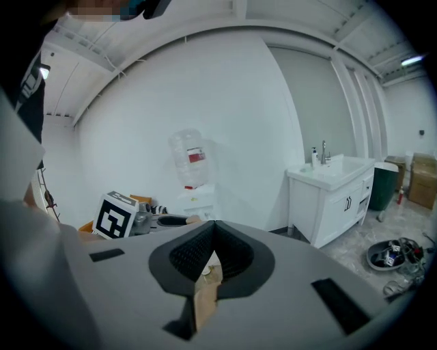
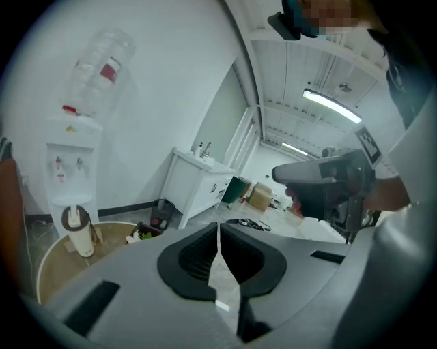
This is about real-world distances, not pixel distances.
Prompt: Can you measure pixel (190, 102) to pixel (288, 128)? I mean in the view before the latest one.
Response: Approx. 1.038 m.

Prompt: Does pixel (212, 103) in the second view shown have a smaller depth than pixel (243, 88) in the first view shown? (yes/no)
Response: No.

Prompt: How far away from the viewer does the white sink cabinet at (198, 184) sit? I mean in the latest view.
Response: Approx. 0.963 m.

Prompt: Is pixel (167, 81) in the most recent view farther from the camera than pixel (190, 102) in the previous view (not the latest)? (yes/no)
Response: No.

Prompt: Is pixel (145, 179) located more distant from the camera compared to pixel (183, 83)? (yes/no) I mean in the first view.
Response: Yes.

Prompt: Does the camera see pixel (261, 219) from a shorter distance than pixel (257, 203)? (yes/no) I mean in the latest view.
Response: Yes.

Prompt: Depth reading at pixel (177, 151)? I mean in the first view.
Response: Approx. 0.753 m.

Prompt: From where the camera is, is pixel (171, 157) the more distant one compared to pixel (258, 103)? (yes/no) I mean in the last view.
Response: No.

